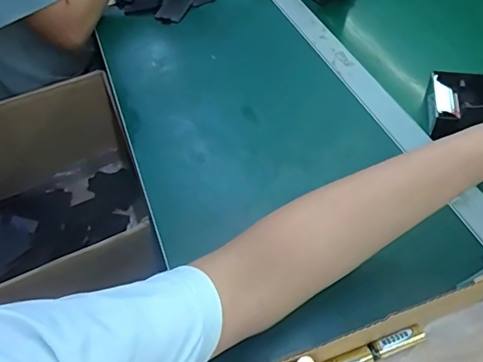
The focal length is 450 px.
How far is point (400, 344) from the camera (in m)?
0.381
